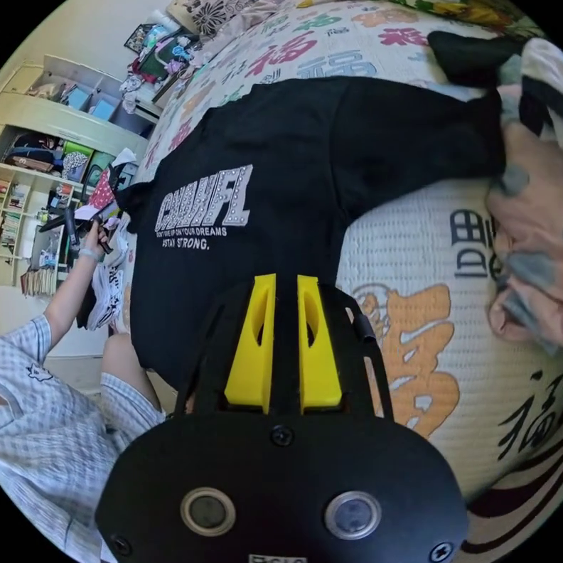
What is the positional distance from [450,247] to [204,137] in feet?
1.55

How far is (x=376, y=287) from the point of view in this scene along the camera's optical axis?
16.2 centimetres

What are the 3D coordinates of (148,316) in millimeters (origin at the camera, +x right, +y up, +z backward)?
(-308, -80, -400)

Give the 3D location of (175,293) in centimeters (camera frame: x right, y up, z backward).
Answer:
(-19.0, -2.1, -33.1)

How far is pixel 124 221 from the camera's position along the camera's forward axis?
0.59 meters

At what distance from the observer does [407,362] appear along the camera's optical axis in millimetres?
141

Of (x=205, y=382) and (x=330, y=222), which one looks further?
(x=330, y=222)

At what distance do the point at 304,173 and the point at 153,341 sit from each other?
444 mm

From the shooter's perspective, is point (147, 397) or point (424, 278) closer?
point (424, 278)

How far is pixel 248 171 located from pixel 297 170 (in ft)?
0.27

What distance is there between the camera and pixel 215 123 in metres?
0.33

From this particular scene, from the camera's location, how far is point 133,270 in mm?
478

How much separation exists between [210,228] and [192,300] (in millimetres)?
116

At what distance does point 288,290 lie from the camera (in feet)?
0.66

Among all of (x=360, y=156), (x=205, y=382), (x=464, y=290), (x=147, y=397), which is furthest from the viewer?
(x=147, y=397)

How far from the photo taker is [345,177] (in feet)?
0.58

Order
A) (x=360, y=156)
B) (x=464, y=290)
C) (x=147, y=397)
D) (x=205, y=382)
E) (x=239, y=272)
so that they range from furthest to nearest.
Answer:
(x=147, y=397), (x=239, y=272), (x=360, y=156), (x=464, y=290), (x=205, y=382)

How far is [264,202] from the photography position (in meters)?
0.23

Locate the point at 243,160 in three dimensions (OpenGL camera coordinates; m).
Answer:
(-0.057, 0.179, -0.262)

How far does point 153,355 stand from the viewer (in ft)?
1.30

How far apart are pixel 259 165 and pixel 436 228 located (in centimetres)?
22.4

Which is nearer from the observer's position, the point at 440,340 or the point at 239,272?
the point at 440,340
